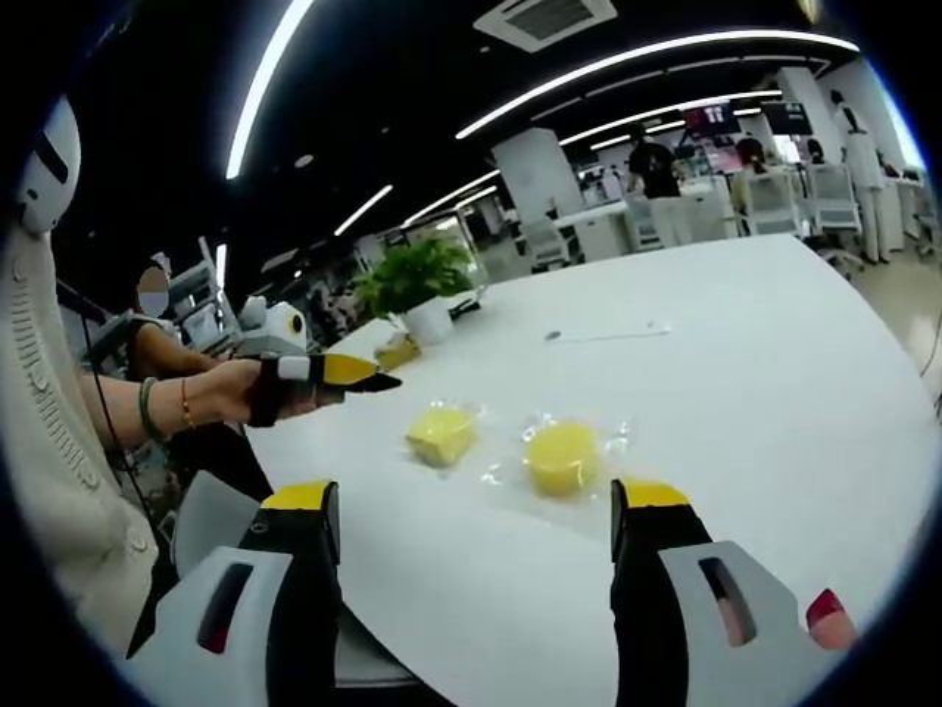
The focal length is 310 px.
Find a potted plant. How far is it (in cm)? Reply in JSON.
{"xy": [406, 286], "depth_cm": 85.0}
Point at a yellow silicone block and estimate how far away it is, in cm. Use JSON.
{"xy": [564, 460], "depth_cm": 27.8}
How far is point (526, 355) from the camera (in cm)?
61.5
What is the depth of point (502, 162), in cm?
479.5
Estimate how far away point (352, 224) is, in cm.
506.8
